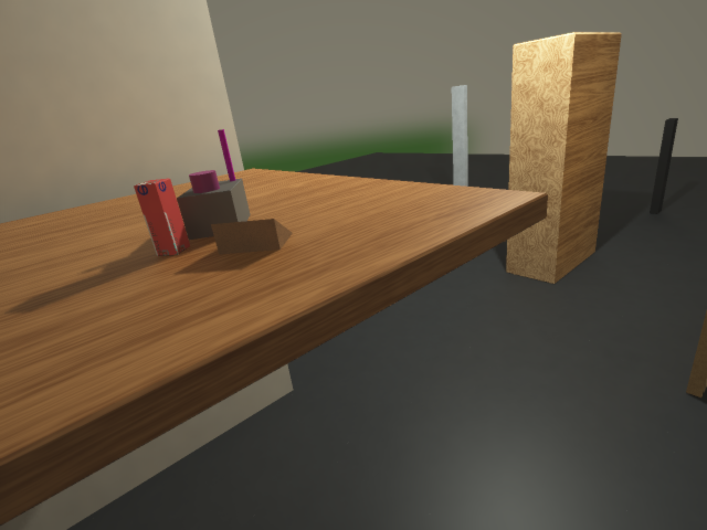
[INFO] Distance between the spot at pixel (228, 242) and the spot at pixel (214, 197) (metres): 0.078
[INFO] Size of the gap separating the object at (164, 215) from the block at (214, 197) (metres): 0.023
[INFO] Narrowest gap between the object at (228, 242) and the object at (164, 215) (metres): 0.045
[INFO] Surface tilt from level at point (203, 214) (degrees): 90
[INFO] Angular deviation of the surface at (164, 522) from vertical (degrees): 90
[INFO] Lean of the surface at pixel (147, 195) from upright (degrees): 0
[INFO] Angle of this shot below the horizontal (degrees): 22
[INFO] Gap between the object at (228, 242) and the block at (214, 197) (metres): 0.019
